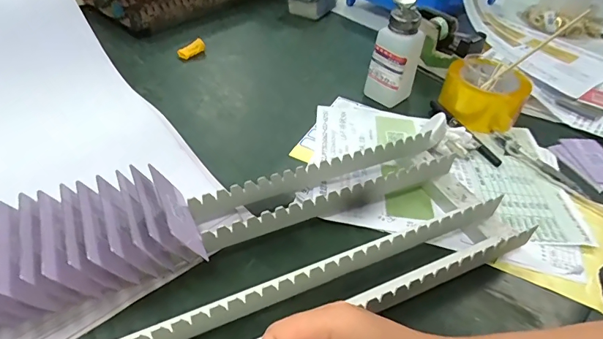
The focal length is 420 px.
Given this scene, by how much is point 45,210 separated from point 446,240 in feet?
1.189

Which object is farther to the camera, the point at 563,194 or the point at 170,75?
the point at 170,75

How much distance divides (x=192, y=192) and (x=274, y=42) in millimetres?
367

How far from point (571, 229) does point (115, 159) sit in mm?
495

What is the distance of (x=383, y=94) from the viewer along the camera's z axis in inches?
22.96

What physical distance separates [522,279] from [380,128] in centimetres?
24.4

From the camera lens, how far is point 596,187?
1.623 ft

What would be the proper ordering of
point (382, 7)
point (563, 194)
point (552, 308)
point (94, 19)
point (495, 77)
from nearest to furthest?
1. point (552, 308)
2. point (563, 194)
3. point (495, 77)
4. point (94, 19)
5. point (382, 7)

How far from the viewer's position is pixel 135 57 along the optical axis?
635 mm

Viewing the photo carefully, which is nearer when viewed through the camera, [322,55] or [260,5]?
[322,55]

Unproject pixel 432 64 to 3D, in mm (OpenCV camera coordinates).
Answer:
(204, -164, 647)

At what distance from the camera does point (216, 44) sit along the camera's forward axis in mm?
687

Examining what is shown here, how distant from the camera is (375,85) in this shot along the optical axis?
0.583 m

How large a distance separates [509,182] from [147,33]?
0.591 metres

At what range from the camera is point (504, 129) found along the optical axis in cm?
57.9

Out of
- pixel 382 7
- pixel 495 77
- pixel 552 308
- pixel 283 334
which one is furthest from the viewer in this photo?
pixel 382 7

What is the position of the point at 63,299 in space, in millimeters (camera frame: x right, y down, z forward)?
(-167, 92, 291)

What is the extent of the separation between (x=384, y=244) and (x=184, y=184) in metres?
0.220

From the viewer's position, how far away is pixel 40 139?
17.84 inches

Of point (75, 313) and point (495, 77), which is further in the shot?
point (495, 77)

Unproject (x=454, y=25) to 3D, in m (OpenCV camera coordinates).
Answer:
(0.236, -0.222, 0.638)

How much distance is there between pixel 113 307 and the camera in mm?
345

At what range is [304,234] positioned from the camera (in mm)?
413
